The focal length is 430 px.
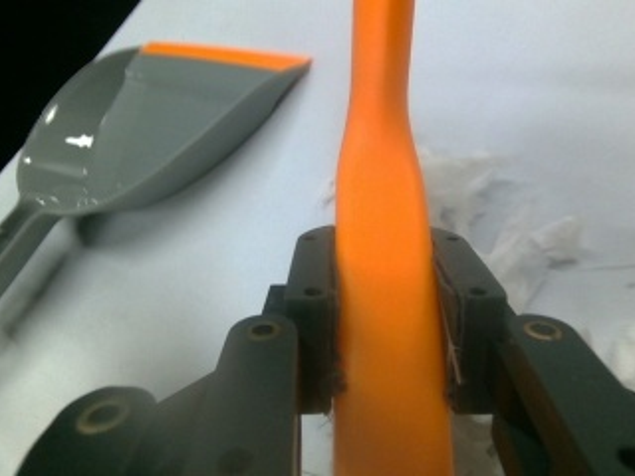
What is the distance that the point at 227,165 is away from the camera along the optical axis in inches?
9.47

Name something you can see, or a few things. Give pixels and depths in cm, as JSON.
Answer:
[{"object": "scraps", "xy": [518, 238], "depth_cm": 14.7}, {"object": "orange handle", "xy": [387, 246], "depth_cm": 8.2}]

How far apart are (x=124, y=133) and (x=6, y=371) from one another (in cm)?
16.4

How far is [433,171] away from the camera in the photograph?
0.176m

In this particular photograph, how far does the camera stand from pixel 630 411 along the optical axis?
0.162ft

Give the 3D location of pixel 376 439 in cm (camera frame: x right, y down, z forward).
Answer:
(1.0, 3.4, 7.2)

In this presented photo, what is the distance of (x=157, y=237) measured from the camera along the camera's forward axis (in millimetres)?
241

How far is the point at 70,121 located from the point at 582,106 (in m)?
0.323

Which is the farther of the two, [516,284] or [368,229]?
[516,284]

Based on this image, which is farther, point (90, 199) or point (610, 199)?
point (90, 199)

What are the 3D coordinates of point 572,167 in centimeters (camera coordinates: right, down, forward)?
(9.2, -2.5, 14.9)

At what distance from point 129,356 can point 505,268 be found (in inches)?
6.82

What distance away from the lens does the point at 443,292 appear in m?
0.082

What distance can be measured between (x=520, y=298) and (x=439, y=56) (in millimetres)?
125

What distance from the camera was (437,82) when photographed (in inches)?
7.75

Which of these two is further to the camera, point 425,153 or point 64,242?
point 64,242

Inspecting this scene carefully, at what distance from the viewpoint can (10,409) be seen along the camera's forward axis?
9.12 inches

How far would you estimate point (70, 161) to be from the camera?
0.982 feet
